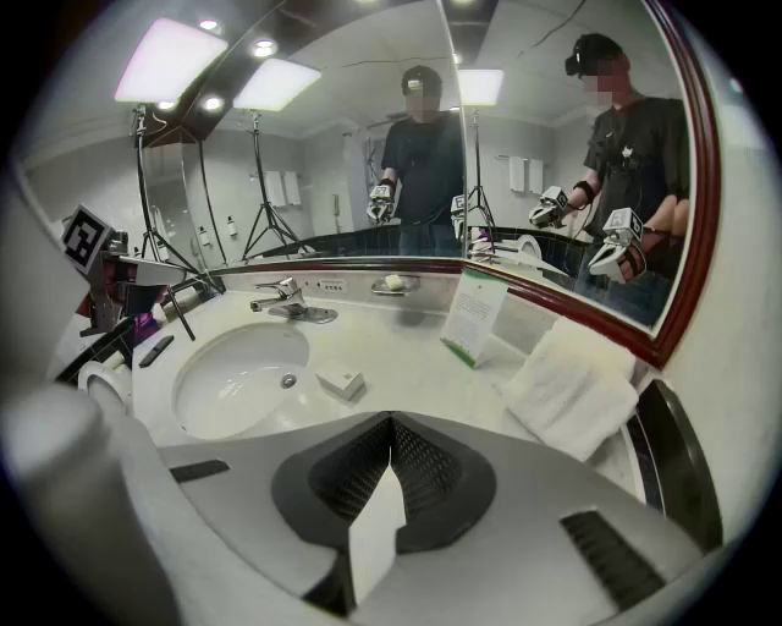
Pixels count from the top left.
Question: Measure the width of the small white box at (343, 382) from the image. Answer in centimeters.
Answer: 4.7 centimeters

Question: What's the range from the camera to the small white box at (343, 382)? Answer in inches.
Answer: 10.1 inches

